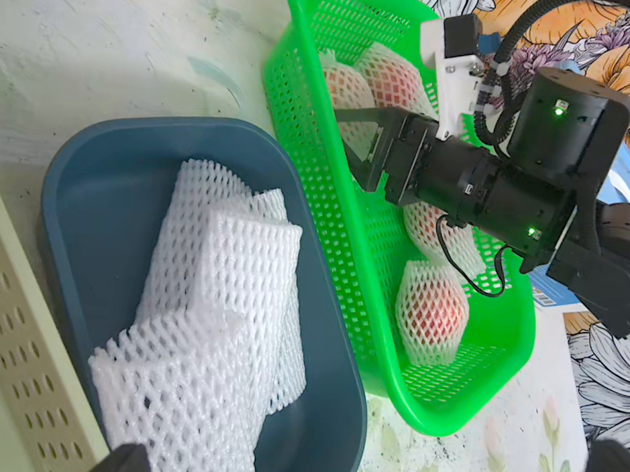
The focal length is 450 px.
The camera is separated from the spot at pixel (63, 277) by 226 mm.
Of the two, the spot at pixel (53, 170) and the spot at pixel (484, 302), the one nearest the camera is the spot at pixel (53, 170).
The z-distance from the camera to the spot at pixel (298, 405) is 359 mm.
